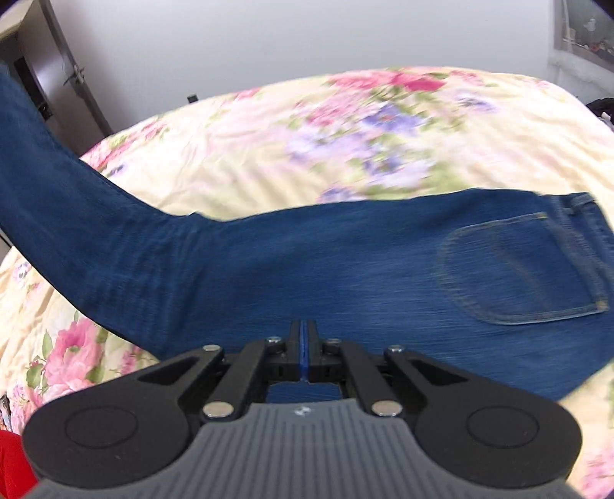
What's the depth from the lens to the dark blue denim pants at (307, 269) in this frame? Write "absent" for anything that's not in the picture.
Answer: ~0.298m
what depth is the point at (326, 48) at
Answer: ~1.356m
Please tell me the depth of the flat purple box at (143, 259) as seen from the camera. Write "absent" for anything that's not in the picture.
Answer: absent
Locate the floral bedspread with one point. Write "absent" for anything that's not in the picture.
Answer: (269, 154)
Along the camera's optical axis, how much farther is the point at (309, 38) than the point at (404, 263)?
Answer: ~1.048m
